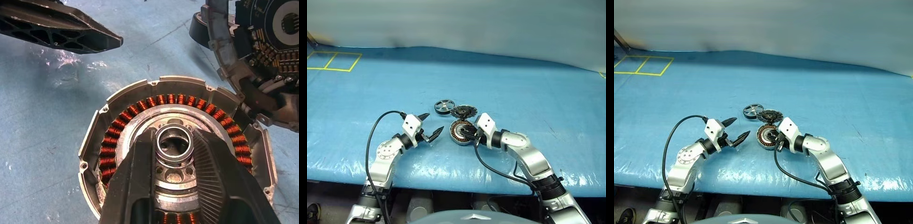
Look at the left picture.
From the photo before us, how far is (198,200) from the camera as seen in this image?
0.09 m

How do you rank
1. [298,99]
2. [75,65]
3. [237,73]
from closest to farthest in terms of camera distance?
[298,99] → [237,73] → [75,65]

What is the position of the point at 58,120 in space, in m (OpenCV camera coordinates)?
(-0.067, 0.007, 0.150)

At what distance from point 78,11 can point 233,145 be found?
4.69 inches

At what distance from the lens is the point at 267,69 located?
94mm

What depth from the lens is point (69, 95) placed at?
0.17 metres

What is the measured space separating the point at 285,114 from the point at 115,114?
0.288 feet

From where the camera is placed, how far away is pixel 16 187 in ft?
0.40

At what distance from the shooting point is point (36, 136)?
0.468 feet

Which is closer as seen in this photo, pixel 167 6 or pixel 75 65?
pixel 75 65

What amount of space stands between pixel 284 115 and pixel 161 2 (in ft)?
0.72

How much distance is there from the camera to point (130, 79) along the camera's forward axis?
177 millimetres

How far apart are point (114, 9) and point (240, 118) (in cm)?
20.6

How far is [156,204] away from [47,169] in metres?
0.08

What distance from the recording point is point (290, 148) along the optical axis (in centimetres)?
13.2

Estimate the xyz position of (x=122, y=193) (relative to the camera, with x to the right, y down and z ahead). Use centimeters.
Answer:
(-0.8, 2.4, 6.0)

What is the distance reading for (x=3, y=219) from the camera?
113mm

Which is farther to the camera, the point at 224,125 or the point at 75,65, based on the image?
the point at 75,65

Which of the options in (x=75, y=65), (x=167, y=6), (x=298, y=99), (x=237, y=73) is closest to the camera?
(x=298, y=99)

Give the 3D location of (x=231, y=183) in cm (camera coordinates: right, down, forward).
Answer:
(2.5, 2.2, 6.1)

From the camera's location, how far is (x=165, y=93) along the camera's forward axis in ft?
0.43

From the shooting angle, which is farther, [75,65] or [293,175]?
[75,65]

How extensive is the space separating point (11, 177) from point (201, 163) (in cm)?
11.8
